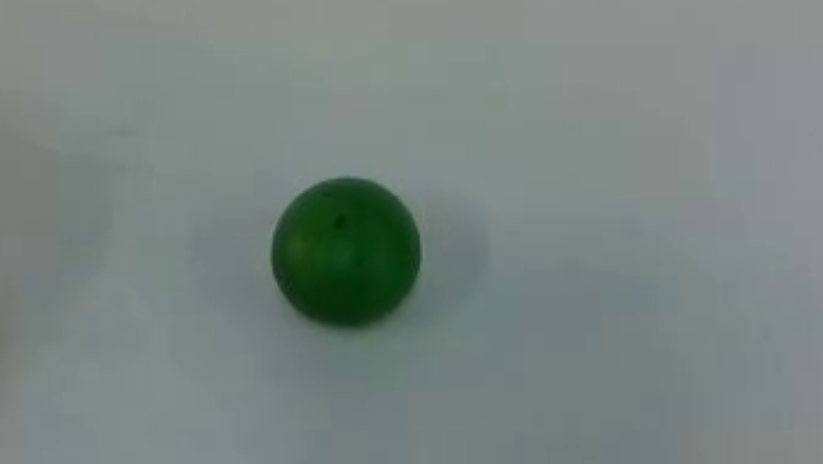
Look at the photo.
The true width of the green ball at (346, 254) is 4.4 centimeters.
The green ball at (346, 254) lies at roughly 42.3 centimeters from the camera.
